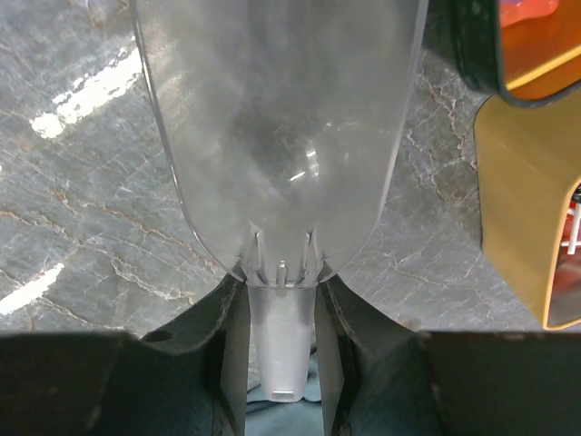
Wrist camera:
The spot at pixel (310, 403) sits 25.1 centimetres from the camera.
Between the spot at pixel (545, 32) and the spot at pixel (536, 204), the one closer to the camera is the spot at pixel (545, 32).
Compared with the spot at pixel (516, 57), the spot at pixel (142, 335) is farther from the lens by 10.7 centimetres.
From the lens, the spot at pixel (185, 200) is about 14.3 centimetres away.
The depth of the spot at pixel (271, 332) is 12.4 centimetres.
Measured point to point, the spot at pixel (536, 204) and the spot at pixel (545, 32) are 5.9 centimetres apart.
